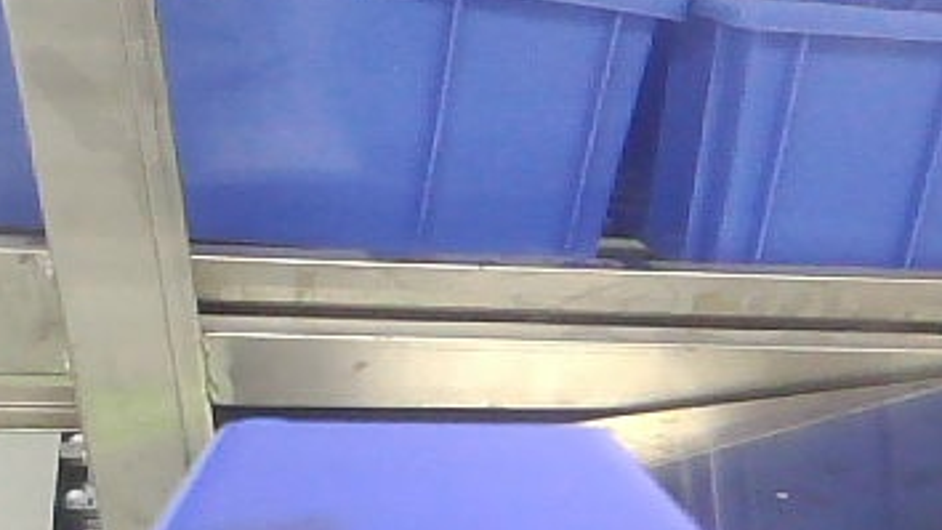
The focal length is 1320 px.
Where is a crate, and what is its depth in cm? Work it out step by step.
Location: (836, 134)
Endpoints: (901, 264), (923, 12)
Span in pixels = sqrt((923 - 901)^2 + (264 - 12)^2) = 253 px
Physical span ≈ 14.0 cm
Depth = focal length * physical span / span in pixels = 1320 * 14.0 / 253 = 73.0 cm
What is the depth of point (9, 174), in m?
0.645
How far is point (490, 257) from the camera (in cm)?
70.6
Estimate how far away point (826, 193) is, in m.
0.745
